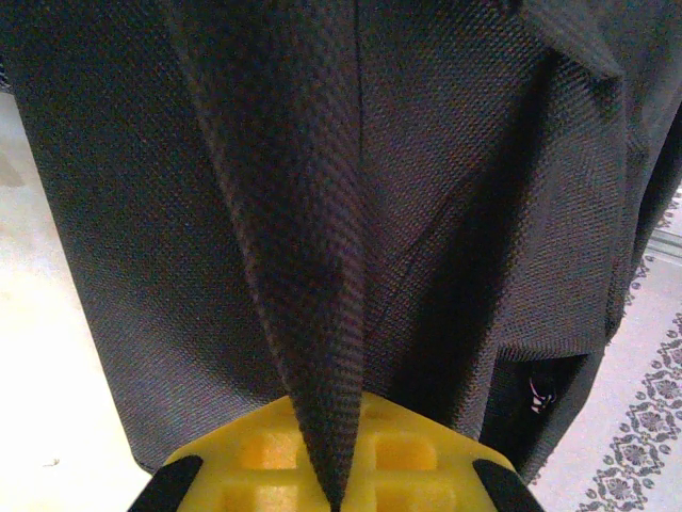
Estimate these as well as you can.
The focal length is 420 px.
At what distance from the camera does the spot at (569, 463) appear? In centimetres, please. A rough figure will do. I'd estimate 69 centimetres.
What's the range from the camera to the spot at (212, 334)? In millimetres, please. I'd estimate 104 millimetres.
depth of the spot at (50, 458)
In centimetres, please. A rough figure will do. 15 centimetres or so.
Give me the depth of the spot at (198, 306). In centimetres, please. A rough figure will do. Maybe 10 centimetres.
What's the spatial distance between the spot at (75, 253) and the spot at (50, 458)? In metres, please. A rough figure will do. Around 0.10 metres.
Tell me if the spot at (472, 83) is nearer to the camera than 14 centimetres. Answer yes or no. Yes
